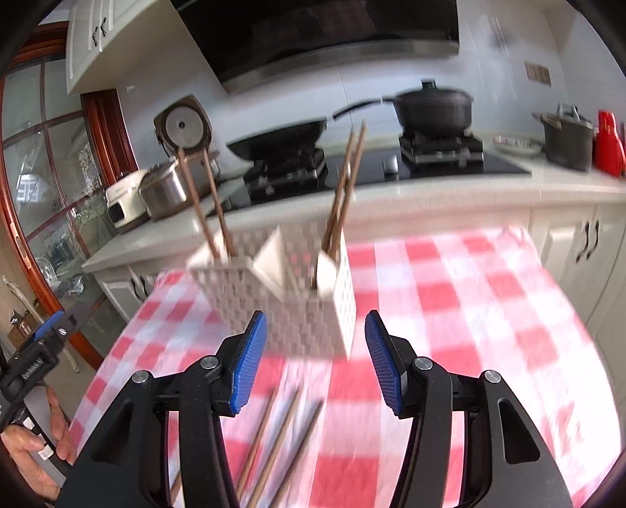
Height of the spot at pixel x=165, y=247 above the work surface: 7.4 centimetres
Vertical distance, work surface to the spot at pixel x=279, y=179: 10.9 centimetres
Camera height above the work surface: 23.7 centimetres
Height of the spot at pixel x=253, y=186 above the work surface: 10.7 centimetres
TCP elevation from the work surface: 14.0 centimetres
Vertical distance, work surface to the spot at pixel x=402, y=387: 15.9 centimetres
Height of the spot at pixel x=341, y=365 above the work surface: 0.0 centimetres
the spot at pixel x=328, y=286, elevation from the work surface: 11.1 centimetres
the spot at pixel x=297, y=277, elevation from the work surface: 7.0 centimetres
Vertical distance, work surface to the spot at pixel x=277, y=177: 11.6 centimetres
